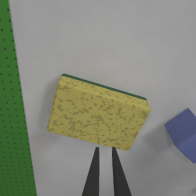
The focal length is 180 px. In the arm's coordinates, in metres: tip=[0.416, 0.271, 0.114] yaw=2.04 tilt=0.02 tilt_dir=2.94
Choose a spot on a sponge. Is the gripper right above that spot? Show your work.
Sponge: at (97, 113)
Going straight down, the gripper lands at: (104, 114)
Error right in the picture ≈ -0.008 m
Error up in the picture ≈ 0.002 m
Picture right, in the arm's axes = (cos(yaw), sin(yaw)) = (cos(2.04), sin(2.04)) = (-0.452, 0.892)
Picture up, in the arm's axes = (-sin(yaw), cos(yaw)) = (-0.892, -0.452)
Move = error right × picture right + error up × picture up = -0.008 × (-0.452, 0.892) + 0.002 × (-0.892, -0.452) = (0.002, -0.008) m
Goal = tip + move = (0.416, 0.271) + (0.002, -0.008) = (0.418, 0.263) m
Distance to move = √(0.002² + (-0.008)²) = 0.008 m
Lined up (within 0.02 m)? 0.008 < 0.02, so yes
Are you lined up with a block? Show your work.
Block: at (191, 136)
Going straight down, the gripper lands at: (104, 114)
Error right in the picture ≈ 0.088 m
Error up in the picture ≈ -0.020 m
Picture right, in the arm's axes = (cos(yaw), sin(yaw)) = (cos(2.04), sin(2.04)) = (-0.452, 0.892)
Picture up, in the arm's axes = (-sin(yaw), cos(yaw)) = (-0.892, -0.452)
Move = error right × picture right + error up × picture up = 0.088 × (-0.452, 0.892) + (-0.020) × (-0.892, -0.452) = (-0.022, 0.088) m
Goal = tip + move = (0.416, 0.271) + (-0.022, 0.088) = (0.394, 0.359) m
Distance to move = √((-0.022)² + 0.088²) = 0.091 m
Lined up (within 0.02 m)? 0.091 ≥ 0.02, so no
